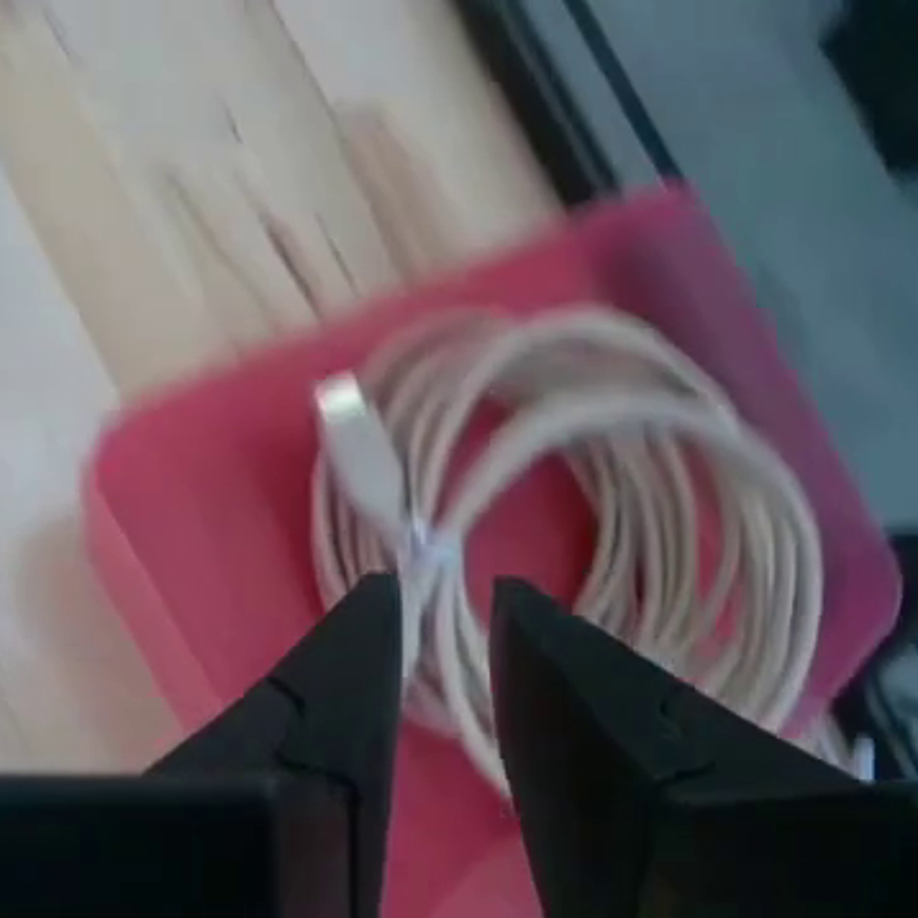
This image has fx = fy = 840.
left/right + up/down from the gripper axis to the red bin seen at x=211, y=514 Left 60 mm; down 49 mm.
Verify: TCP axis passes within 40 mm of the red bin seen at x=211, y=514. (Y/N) N.
